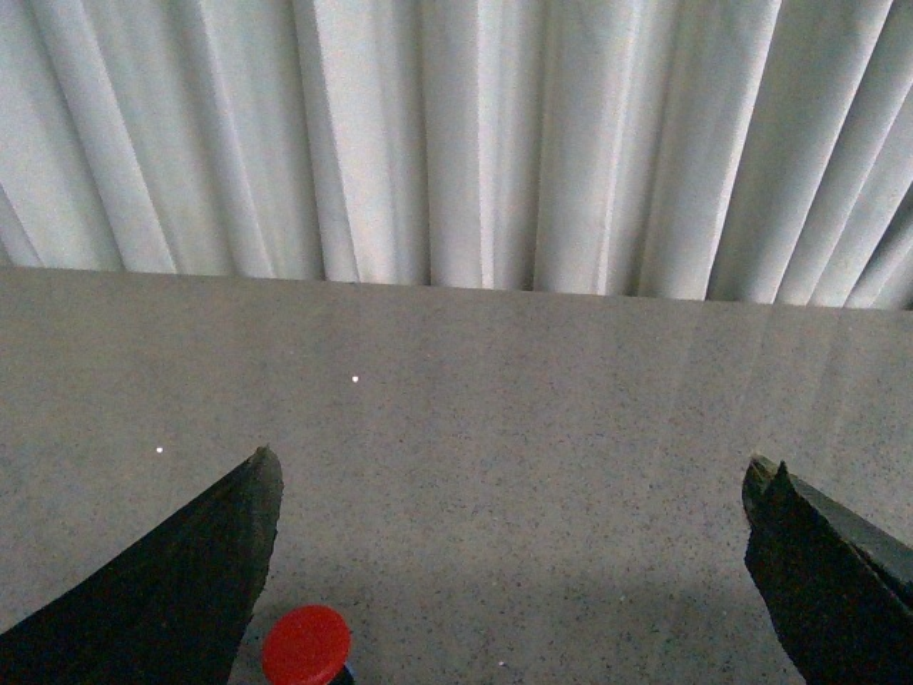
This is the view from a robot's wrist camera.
(1) How far forward must the end effector still travel before its fingertips come level with the round red cap?
Options: 7.2cm | 4.5cm | 11.7cm
Solution: 7.2cm
(2) Robot, how far up or down in your own frame do you need to shift to line up with the round red cap?
Options: 16.6cm up | 16.6cm down
Solution: 16.6cm down
(3) how far left-right is the round red cap relative to the hand
Options: 7.4cm to the right | 7.4cm to the left
Solution: 7.4cm to the left
